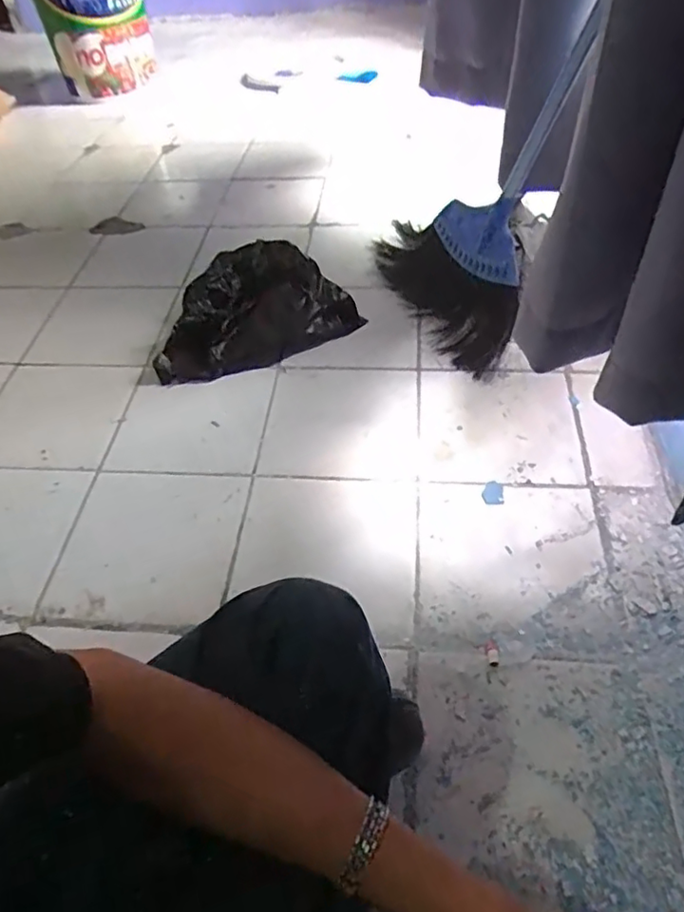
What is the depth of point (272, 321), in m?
0.876
